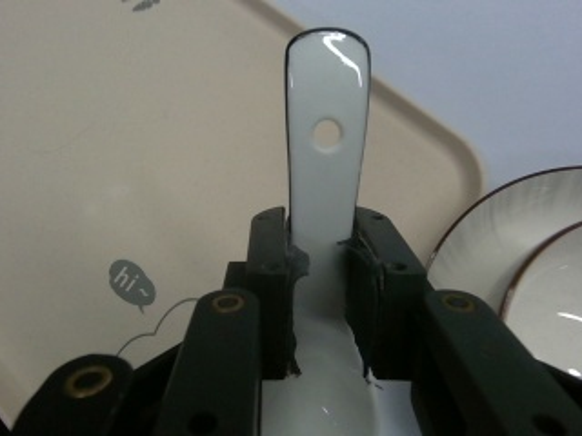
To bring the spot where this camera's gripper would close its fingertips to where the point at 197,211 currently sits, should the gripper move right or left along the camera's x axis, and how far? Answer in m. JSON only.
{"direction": "left", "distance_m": 0.060}

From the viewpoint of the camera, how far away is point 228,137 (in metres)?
0.24

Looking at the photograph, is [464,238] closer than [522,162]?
Yes

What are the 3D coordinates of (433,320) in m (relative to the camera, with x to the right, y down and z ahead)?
(0.024, 0.017, 0.067)

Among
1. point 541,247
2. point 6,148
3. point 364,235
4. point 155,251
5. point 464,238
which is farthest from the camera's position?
point 6,148

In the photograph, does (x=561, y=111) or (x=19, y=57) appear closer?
(x=561, y=111)

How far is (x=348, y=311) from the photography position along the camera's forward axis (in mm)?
94

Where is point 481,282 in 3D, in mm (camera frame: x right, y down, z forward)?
(95, 32, 199)

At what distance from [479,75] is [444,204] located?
9.2cm

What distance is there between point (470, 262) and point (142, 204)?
0.588 feet

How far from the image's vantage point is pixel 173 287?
0.21 m

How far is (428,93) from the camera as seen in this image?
0.24 m

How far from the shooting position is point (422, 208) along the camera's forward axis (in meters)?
0.22

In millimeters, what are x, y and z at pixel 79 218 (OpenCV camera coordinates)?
(-123, 1, 226)

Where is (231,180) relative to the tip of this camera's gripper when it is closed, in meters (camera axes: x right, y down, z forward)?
(-0.041, -0.028, 0.117)

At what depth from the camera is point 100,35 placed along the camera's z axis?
0.26m

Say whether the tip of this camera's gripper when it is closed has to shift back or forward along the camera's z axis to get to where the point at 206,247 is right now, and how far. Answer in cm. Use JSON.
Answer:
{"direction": "forward", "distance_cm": 10.6}

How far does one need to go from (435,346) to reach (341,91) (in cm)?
5.2

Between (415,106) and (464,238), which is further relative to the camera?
(415,106)

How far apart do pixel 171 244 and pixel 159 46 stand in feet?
0.45

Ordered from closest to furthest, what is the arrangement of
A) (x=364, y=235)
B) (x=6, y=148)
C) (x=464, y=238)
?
(x=364, y=235)
(x=464, y=238)
(x=6, y=148)

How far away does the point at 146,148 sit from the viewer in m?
0.24

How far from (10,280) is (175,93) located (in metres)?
0.14

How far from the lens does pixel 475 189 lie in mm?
215

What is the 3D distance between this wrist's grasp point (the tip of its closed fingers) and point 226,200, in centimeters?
12.3

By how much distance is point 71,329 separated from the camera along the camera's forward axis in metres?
0.21

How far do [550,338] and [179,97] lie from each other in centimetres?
24.3
